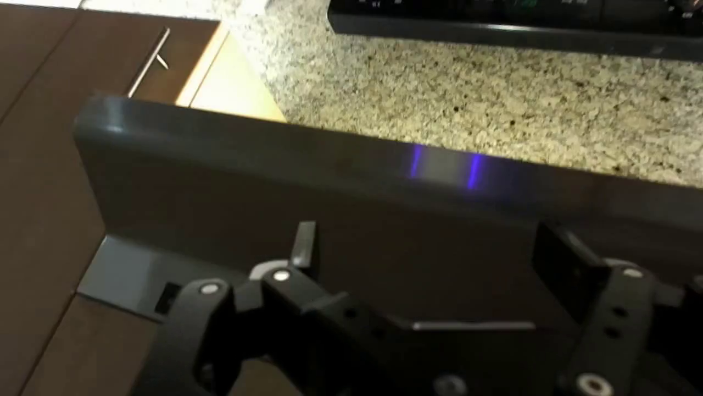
Measured from the camera, the surface at (632, 306) is 9.7 centimeters away.
From where the picture was taken, the surface at (202, 287) is about 10.5 centimeters away.
The distance from the camera to the surface at (550, 346) comes out to 9.1 centimeters.
